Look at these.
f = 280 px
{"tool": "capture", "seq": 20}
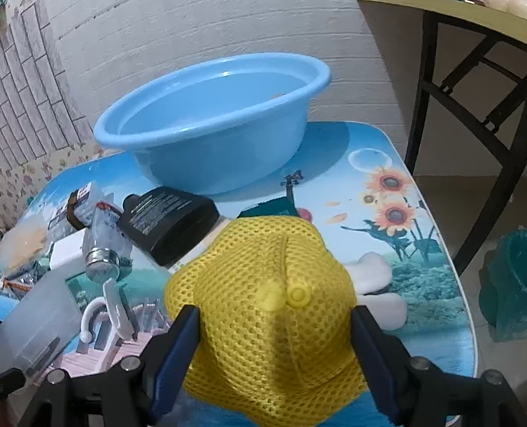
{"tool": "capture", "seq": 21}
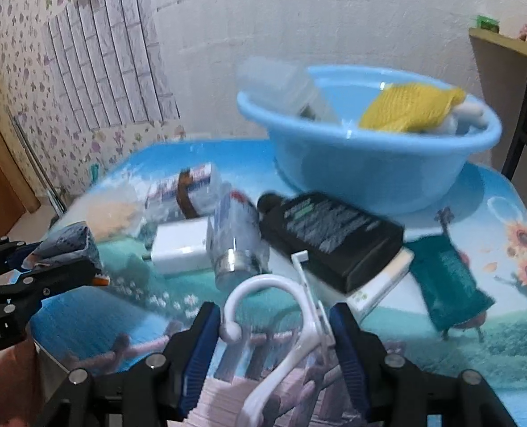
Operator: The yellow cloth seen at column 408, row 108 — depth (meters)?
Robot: It's 0.155 meters away.
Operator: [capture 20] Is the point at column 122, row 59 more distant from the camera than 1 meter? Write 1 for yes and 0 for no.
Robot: 0
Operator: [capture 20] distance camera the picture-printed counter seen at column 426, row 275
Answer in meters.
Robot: About 0.170 meters.
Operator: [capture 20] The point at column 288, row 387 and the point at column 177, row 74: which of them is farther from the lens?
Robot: The point at column 177, row 74 is further.
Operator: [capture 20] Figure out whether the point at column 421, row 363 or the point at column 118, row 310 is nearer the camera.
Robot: The point at column 421, row 363, by the look of it.
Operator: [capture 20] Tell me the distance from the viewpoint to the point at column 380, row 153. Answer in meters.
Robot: 0.288 meters from the camera.
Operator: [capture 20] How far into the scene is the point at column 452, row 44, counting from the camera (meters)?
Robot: Looks like 0.538 meters.
